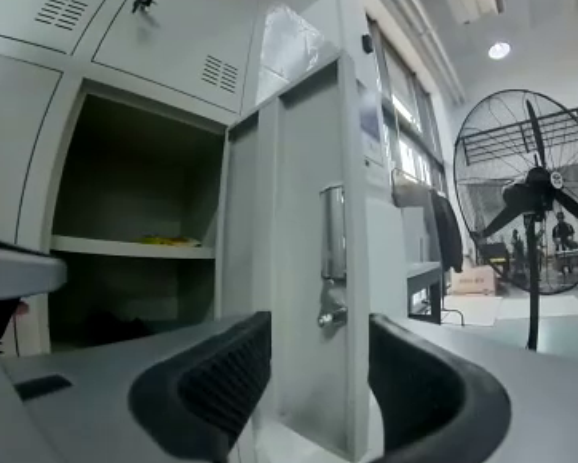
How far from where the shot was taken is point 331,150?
23.3 cm

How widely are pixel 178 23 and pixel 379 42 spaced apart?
381.5 cm

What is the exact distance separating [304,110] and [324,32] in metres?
1.69

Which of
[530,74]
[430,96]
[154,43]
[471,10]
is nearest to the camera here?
[154,43]

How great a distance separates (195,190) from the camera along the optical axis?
633mm

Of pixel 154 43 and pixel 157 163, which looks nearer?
pixel 154 43

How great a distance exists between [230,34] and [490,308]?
138.12 inches

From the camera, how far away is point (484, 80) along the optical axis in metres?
3.56

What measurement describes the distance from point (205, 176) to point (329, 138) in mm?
430

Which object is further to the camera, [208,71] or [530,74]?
[530,74]

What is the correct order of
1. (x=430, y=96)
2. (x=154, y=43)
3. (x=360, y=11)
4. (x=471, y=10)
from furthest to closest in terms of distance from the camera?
(x=430, y=96) → (x=471, y=10) → (x=360, y=11) → (x=154, y=43)

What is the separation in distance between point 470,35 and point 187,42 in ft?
18.55

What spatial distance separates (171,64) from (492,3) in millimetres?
5411

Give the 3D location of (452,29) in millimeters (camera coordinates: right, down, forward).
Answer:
(3057, -3801, 2976)

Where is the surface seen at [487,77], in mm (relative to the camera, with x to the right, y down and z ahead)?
(4247, -3237, 3486)

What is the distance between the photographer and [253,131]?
0.35 meters

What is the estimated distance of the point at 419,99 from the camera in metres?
3.99

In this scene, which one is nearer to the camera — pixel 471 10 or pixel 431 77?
pixel 471 10

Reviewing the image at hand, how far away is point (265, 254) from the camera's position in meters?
0.29

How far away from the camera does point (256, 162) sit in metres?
0.33

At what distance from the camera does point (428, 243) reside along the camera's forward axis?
1.65 m

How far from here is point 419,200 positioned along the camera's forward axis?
1.71 m

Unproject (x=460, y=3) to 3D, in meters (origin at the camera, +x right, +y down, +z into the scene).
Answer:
(2.879, -3.865, 2.398)
